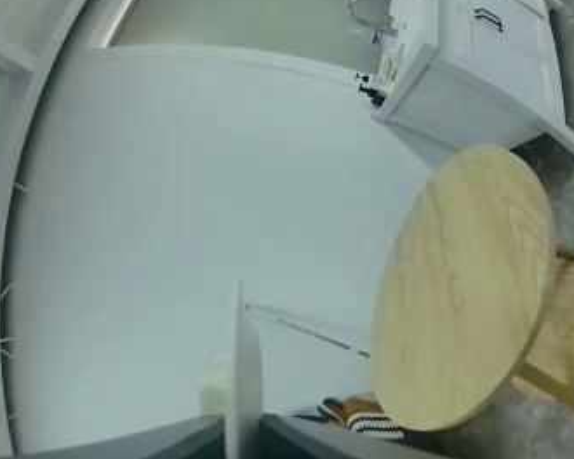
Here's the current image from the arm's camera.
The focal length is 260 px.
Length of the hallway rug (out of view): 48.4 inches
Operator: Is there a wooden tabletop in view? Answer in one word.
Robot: Yes
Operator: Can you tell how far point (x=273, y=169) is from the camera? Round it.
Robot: 115 centimeters
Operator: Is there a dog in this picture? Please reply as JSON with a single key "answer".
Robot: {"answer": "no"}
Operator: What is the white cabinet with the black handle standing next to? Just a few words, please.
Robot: a round wooden table
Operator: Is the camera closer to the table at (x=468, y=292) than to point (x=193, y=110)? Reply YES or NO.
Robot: YES
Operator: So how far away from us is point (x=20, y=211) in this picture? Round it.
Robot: 117 centimeters
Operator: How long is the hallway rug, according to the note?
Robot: The hallway rug is 48.4 inches long.
